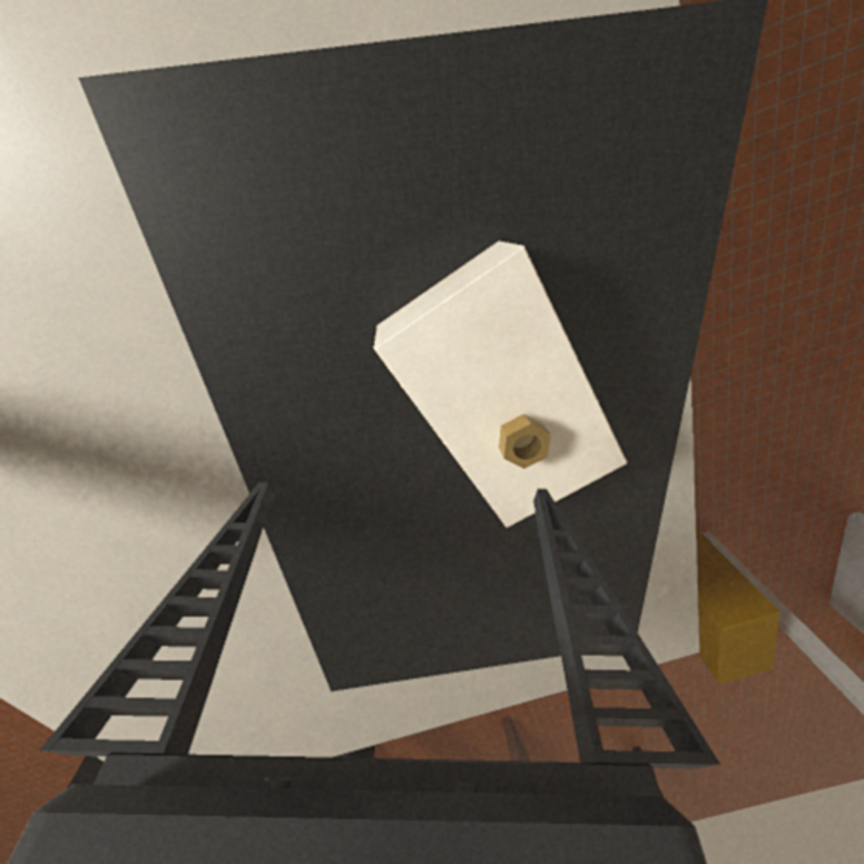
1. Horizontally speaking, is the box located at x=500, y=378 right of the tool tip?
yes
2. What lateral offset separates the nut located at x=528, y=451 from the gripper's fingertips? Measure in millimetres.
Best guess: 80 millimetres right.
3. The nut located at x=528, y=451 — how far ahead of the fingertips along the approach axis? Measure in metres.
0.111 metres from the fingertips.
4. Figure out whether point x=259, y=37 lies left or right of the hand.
left
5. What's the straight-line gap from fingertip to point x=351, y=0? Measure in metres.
Estimated at 0.285 metres.
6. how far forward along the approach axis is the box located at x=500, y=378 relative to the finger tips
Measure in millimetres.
Close to 133 millimetres.
